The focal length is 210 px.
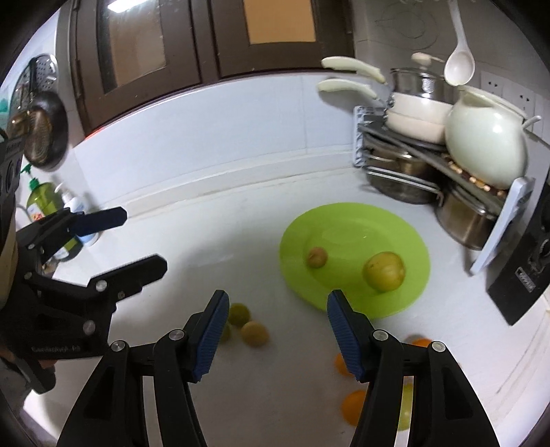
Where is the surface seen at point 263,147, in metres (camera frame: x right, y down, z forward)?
(-0.035, -0.206, 0.458)

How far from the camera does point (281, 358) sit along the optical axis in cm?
19.7

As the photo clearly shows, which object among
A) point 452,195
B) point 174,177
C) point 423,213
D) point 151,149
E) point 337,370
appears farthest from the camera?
point 174,177

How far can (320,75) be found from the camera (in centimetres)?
36.5

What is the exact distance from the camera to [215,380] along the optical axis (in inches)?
7.06

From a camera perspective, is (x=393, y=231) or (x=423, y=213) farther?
(x=423, y=213)

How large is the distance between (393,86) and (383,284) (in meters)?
0.384

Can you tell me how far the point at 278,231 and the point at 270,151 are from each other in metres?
0.222

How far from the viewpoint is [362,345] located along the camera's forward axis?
0.228 feet

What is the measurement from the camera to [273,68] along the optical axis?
0.387 metres

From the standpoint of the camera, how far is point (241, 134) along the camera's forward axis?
42.5cm

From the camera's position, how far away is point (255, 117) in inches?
16.09

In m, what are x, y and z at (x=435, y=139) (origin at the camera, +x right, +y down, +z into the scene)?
(0.280, -0.174, 0.273)

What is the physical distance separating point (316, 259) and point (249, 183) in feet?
0.974

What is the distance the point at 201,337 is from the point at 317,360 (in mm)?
165

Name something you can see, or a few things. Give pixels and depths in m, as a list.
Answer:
- green plate (350, 216): 0.346 m
- small brownish fruit (316, 257): 0.268 m
- large yellow-green fruit (384, 270): 0.214 m

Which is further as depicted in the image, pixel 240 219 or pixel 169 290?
pixel 240 219

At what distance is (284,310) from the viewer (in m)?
0.243
